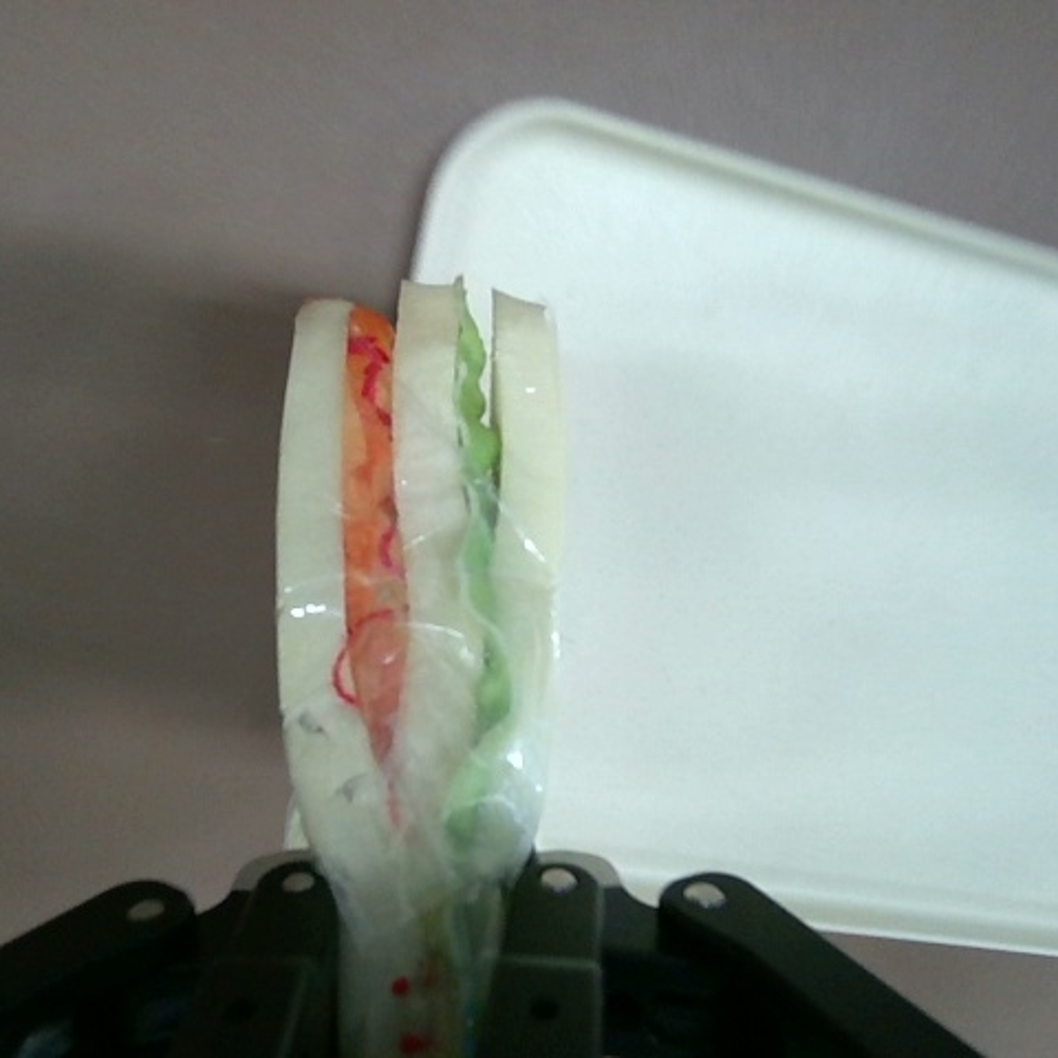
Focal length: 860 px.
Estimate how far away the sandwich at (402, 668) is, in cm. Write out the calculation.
Physical size ≈ 4.1 cm
Edge pixels: (278, 668), (549, 668)
Size in the image = 549 - 278 = 271 px
Distance from the camera = focal length × physical size / size in the image = 860 × 4.1 / 271 = 13.0 cm
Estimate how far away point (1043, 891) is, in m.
0.378
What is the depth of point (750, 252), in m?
0.270
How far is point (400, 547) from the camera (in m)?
0.133
